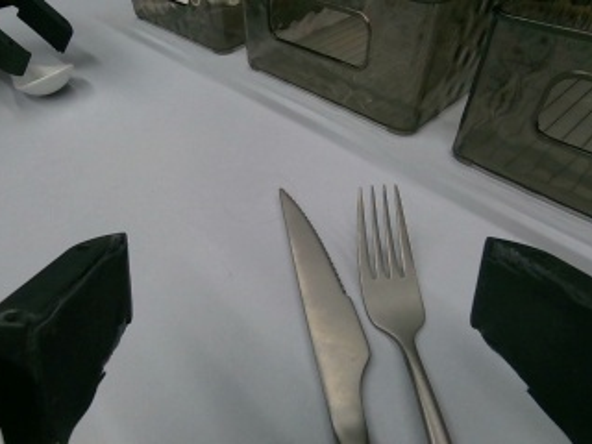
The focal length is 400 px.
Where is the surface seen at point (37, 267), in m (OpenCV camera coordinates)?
(-0.126, 0.022, 0.186)

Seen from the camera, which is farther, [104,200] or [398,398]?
[104,200]

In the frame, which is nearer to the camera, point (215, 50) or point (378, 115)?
point (378, 115)

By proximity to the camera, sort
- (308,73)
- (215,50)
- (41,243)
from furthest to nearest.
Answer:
(215,50), (308,73), (41,243)

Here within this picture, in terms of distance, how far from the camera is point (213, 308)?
0.168 metres

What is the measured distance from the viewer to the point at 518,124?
0.196 m

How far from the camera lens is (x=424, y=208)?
0.669 ft

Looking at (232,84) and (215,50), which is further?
(215,50)

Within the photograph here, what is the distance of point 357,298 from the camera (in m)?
0.171

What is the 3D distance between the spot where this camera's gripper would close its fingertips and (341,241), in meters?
0.081

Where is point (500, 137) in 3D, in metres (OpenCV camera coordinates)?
(0.100, -0.041, 0.206)

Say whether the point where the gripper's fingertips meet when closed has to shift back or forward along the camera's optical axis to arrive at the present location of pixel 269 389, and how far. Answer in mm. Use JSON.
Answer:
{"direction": "forward", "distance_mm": 32}

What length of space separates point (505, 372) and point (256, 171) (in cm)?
15.0

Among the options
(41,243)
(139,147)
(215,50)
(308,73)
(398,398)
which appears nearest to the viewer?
(398,398)

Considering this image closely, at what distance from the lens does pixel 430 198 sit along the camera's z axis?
209 millimetres

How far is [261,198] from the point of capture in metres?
0.212

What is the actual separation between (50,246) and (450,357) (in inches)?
7.43

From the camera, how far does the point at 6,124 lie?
27.4 centimetres

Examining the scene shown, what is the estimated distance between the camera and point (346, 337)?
157mm

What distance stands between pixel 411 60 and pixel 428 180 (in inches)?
2.49

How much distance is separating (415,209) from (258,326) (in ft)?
0.319

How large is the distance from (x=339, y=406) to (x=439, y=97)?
0.186 meters

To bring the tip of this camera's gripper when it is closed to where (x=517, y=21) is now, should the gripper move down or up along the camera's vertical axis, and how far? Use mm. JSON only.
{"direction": "up", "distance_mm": 90}

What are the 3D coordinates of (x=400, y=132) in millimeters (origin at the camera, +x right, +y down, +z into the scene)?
(61, -53, 245)

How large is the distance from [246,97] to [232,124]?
0.114 ft

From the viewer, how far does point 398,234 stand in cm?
19.3

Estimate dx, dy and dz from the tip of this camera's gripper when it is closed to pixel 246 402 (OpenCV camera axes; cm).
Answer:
(-1.6, 5.8, 2.9)
